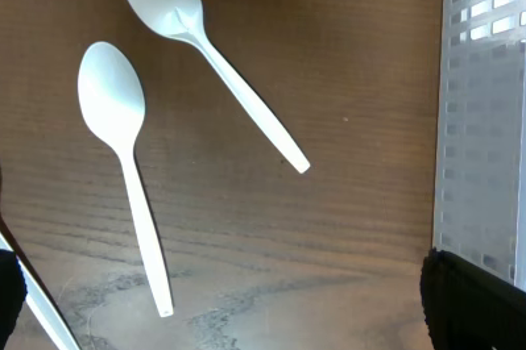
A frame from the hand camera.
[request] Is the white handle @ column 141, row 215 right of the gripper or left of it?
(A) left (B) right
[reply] (A)
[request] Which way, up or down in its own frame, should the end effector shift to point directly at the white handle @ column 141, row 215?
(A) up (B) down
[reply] (B)
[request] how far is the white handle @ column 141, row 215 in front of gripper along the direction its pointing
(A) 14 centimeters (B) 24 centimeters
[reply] (A)
